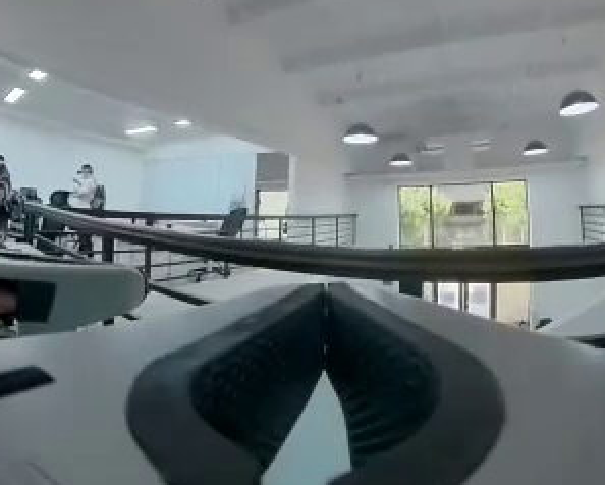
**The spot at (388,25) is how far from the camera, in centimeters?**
344.6 centimeters

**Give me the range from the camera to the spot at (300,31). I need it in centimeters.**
377.9 centimeters

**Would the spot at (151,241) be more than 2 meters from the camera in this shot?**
No

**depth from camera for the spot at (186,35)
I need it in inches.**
128.2 inches

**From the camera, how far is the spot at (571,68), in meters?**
3.386 meters

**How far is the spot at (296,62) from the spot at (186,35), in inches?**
77.3 inches

